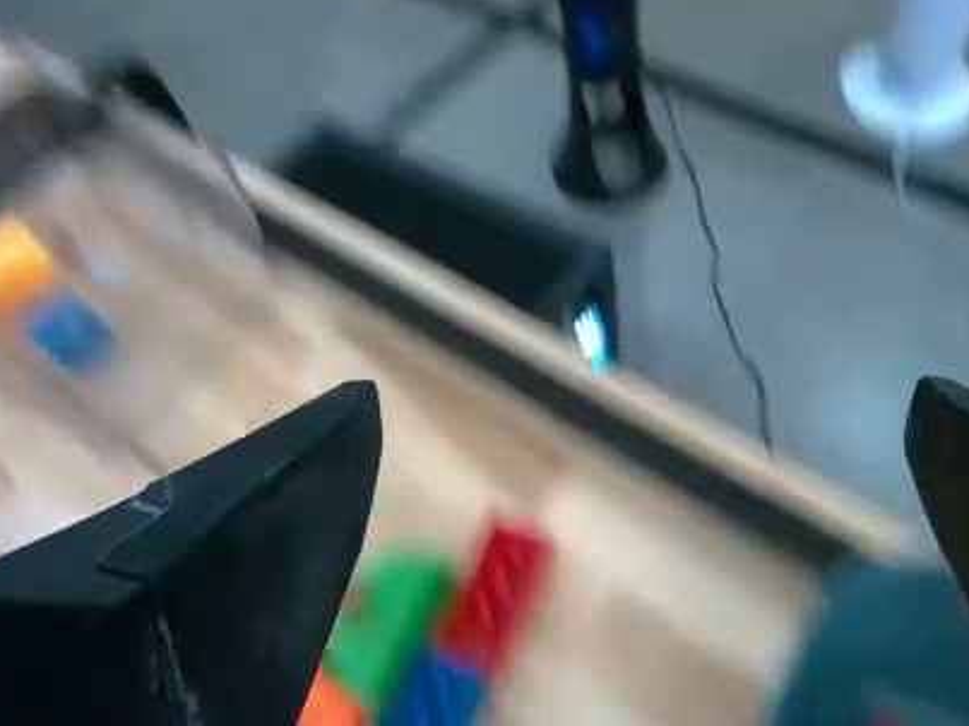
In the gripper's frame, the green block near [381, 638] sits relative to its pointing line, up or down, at 7.8 inches down.
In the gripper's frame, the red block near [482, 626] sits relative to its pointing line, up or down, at 8.0 inches down.
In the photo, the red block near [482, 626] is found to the left of the gripper.
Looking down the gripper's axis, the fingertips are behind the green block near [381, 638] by 6.3 inches.
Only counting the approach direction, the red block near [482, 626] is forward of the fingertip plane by 6.7 inches.
